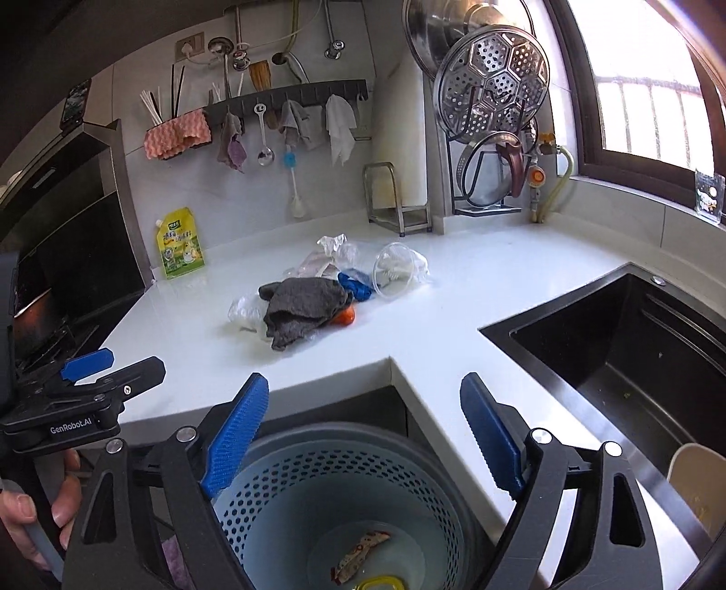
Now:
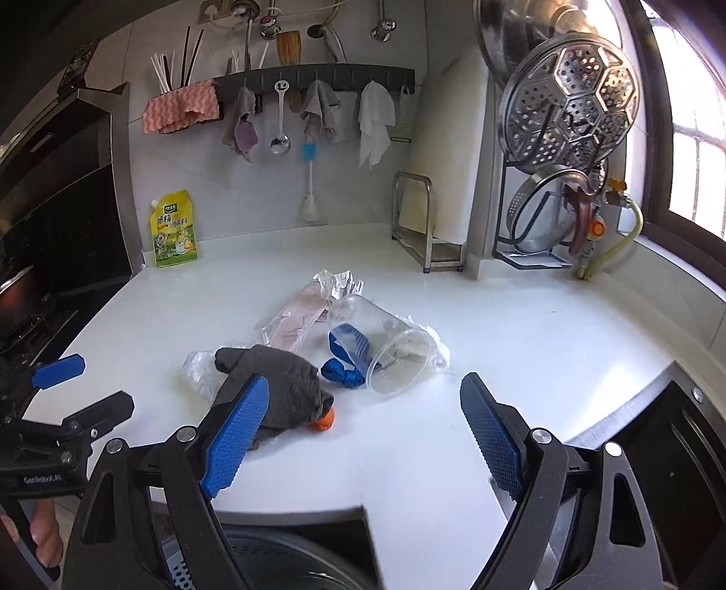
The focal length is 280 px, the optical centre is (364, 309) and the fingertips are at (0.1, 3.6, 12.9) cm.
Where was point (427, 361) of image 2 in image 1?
[413, 276]
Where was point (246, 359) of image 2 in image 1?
[285, 283]
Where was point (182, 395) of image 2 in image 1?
[228, 335]
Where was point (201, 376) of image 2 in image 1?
[248, 309]
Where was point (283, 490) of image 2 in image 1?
[328, 362]
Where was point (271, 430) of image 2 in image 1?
[312, 321]
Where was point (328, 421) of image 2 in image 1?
[352, 315]
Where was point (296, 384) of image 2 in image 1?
[325, 289]
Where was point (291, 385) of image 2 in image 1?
[322, 291]
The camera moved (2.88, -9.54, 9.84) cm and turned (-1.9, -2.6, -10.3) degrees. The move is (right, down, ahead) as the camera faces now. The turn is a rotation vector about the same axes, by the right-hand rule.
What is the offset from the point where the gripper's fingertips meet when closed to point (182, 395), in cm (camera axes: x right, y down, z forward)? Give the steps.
Same point in image 1: (228, 335)
Lens distortion: too large to triangulate
Estimated depth: about 23.4 cm
Right of the camera: about -18.8 cm
Down from the camera: about 8.9 cm
From the fingertips = (right, down, depth) - fingertips = (-18.8, 8.9, 23.4) - (0.1, 3.6, 12.9) = (-18.9, 5.3, 10.5) cm
Between the fingers? no
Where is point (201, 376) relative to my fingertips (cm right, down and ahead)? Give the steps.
Same point in image 1: (248, 309)
Lens distortion: too large to triangulate
Estimated depth: about 22.0 cm
Right of the camera: about -15.0 cm
Down from the camera: about 6.1 cm
From the fingertips = (right, down, depth) - fingertips = (-15.0, 6.1, 22.0) - (0.1, 3.6, 12.9) = (-15.1, 2.5, 9.1) cm
Between the fingers? no
